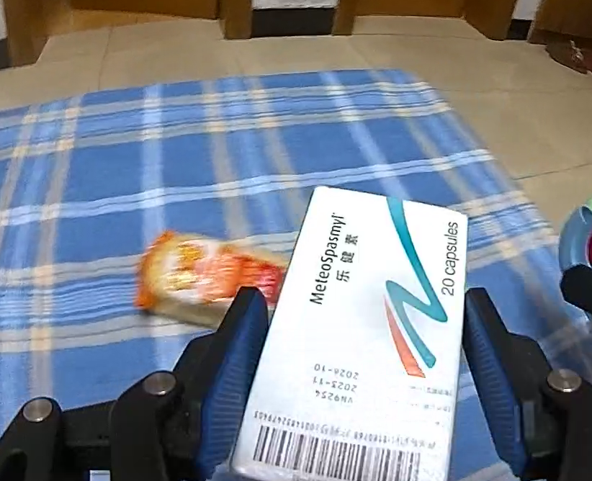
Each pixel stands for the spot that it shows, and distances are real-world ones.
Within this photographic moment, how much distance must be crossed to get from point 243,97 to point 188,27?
62.15 inches

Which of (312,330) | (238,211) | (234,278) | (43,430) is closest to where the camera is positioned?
(43,430)

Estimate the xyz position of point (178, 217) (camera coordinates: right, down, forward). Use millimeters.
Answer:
(-67, -12, 246)

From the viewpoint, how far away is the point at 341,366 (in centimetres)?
10.2

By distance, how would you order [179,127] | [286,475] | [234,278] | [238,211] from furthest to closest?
1. [179,127]
2. [238,211]
3. [234,278]
4. [286,475]

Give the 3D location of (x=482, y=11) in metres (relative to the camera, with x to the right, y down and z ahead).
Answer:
(0.952, -1.195, 1.942)

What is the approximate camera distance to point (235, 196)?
26.1 centimetres

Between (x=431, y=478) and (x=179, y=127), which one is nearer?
(x=431, y=478)

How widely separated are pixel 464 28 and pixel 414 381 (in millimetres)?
2329

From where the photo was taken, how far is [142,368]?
0.609 feet

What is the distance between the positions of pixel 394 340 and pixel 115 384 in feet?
0.441

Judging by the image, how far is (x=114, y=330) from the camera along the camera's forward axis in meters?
0.196

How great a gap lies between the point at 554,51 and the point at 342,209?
243.6 centimetres

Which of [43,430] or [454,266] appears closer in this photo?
[43,430]

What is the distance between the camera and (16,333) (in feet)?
0.610

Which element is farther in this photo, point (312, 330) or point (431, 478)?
point (312, 330)

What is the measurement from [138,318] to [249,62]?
1.464 meters

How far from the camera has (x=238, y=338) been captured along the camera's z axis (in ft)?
0.324

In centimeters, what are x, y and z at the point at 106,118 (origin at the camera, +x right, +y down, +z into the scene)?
(-14.5, -8.5, 30.2)

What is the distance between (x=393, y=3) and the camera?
190.9 cm

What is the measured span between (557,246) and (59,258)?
0.299 m

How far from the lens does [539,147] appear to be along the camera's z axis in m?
1.311

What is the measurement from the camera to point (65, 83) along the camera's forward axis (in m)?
1.335
